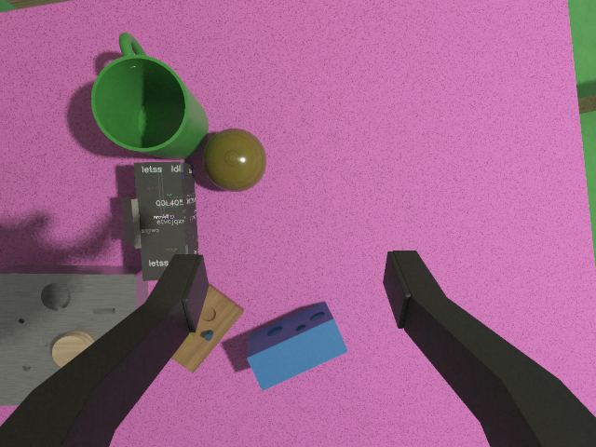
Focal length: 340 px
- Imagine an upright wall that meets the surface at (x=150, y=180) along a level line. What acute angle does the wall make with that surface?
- 90 degrees
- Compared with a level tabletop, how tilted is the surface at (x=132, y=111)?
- 90 degrees
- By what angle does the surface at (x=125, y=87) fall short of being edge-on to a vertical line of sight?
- 0 degrees
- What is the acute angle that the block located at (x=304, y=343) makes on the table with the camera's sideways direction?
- 23 degrees
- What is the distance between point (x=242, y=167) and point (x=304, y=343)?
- 21 cm
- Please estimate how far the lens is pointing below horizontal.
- 82 degrees
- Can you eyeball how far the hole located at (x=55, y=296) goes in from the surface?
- 1 cm
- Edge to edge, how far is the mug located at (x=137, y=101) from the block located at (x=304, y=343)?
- 23 cm
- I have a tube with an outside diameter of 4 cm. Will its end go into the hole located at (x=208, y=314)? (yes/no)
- No
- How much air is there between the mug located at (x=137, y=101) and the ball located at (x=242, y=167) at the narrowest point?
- 1 cm
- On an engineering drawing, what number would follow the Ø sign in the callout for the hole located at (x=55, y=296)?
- 3 cm
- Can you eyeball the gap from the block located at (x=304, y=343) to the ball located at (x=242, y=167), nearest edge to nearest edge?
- 17 cm
